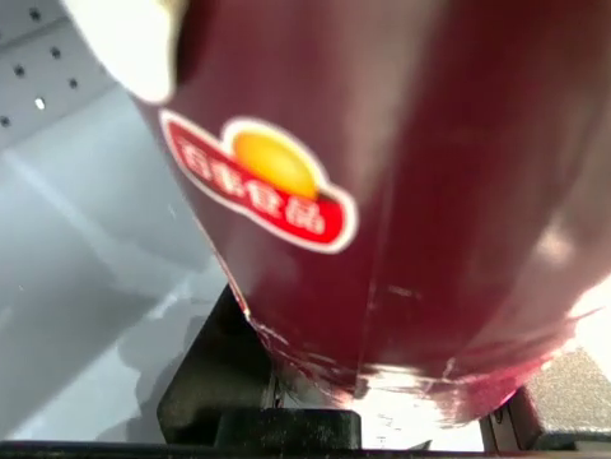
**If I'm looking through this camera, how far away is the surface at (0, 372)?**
I'd say 20.6 centimetres.

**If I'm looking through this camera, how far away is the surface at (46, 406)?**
I'd say 20.0 centimetres.

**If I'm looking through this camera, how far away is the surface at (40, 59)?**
I'd say 27.3 centimetres.

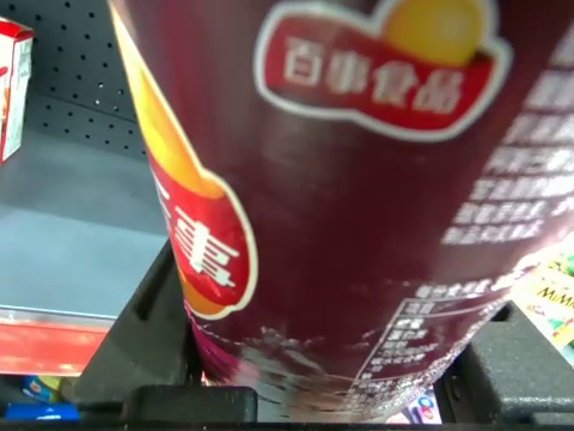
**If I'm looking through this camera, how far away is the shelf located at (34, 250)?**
I'd say 32.3 centimetres.

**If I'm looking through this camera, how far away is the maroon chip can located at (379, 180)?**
I'd say 4.3 centimetres.

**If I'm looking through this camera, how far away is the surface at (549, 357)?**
I'd say 7.9 centimetres.

